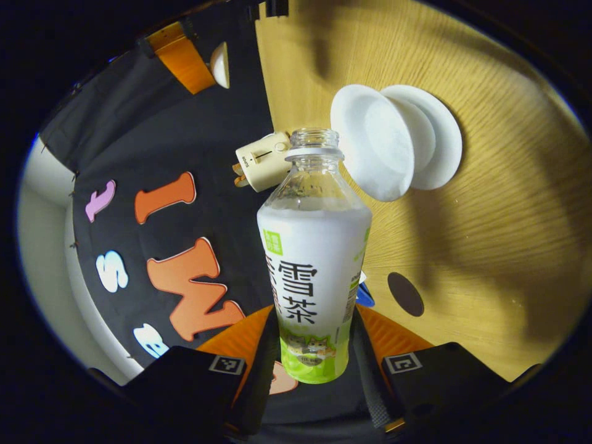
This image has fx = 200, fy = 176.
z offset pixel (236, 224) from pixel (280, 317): 53.5 cm
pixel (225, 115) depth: 61.7 cm
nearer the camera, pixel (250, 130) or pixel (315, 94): pixel (315, 94)
